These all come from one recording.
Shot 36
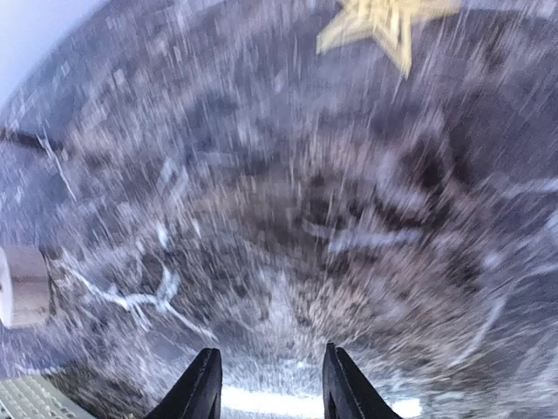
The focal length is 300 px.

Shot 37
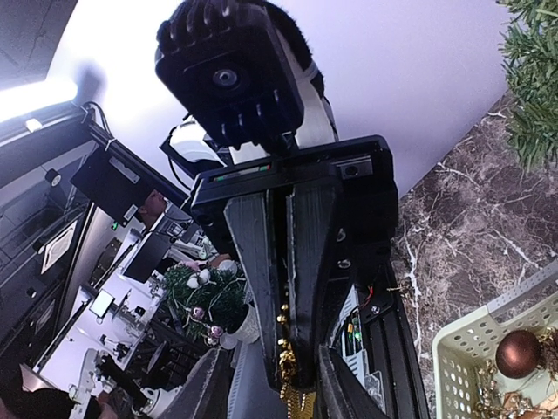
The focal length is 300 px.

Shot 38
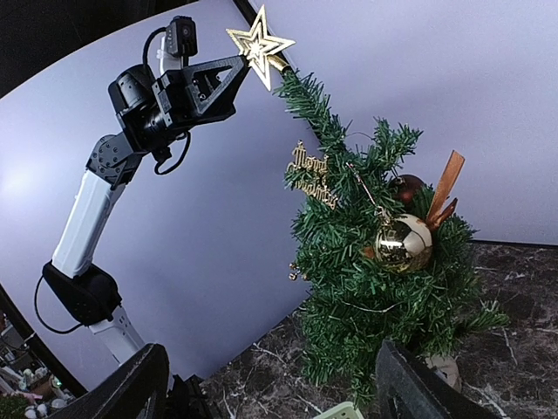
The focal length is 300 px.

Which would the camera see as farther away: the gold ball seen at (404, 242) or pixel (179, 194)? pixel (179, 194)
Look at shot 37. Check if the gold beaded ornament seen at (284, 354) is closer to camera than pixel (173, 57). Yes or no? no
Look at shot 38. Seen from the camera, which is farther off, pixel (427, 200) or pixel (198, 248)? pixel (198, 248)
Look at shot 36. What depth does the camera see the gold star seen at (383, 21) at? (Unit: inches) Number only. 5.7
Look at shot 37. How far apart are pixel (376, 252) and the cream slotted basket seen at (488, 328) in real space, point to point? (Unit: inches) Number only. 7.3
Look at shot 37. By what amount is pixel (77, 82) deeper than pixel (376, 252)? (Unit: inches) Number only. 18.4
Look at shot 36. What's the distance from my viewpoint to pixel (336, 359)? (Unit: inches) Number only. 3.3
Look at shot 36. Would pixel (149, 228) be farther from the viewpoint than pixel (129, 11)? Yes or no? no
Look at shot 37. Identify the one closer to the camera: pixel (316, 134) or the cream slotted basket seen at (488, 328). pixel (316, 134)
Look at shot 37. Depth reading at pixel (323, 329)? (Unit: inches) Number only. 4.5
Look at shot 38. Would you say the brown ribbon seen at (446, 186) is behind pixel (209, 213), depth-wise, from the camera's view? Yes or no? no
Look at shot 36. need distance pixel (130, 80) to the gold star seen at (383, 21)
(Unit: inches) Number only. 8.3
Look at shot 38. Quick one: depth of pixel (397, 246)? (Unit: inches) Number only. 8.1
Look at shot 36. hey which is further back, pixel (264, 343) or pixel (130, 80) pixel (130, 80)
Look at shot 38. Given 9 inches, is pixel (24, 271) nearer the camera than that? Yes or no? no
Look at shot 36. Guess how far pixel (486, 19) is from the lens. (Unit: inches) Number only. 4.7
